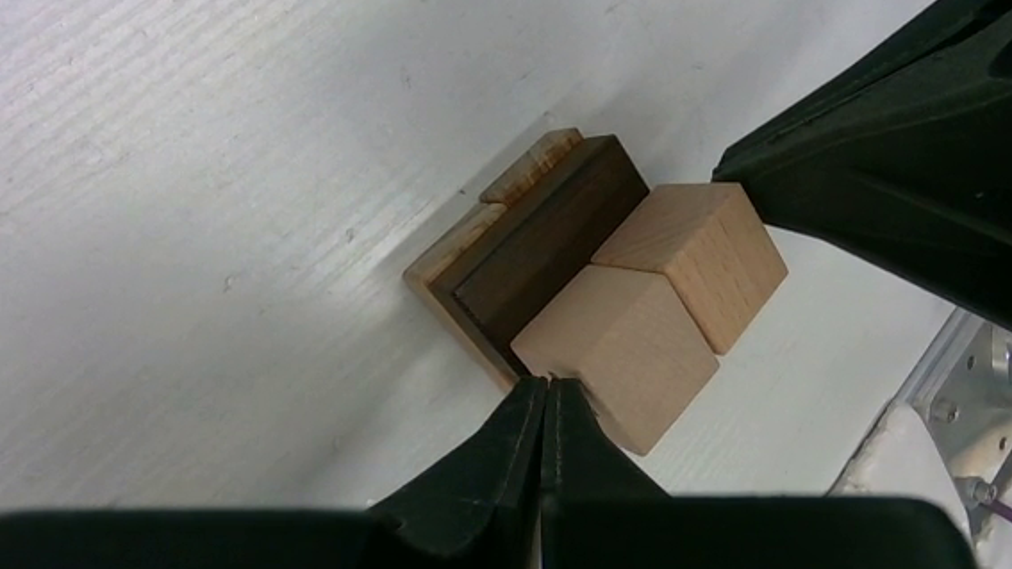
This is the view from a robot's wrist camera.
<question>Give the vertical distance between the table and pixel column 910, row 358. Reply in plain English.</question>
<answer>Its height is 0.0 inches.</answer>
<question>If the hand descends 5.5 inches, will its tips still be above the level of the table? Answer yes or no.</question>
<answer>no</answer>
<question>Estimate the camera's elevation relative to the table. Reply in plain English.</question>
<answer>It's 7.3 inches up.</answer>
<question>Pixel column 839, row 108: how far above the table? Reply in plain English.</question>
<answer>Its height is 3.3 inches.</answer>
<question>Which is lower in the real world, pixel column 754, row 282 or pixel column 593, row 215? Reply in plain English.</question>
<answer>It's pixel column 593, row 215.</answer>
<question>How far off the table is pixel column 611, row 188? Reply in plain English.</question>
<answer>Its height is 1.2 inches.</answer>
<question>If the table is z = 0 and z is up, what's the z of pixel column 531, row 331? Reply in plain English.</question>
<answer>It's 1.2 inches up.</answer>
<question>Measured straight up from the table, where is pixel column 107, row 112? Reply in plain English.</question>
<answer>Its height is 0.0 inches.</answer>
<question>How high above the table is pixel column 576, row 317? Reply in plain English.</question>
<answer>It's 1.6 inches up.</answer>
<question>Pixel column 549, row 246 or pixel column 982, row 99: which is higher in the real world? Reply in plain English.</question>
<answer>It's pixel column 982, row 99.</answer>
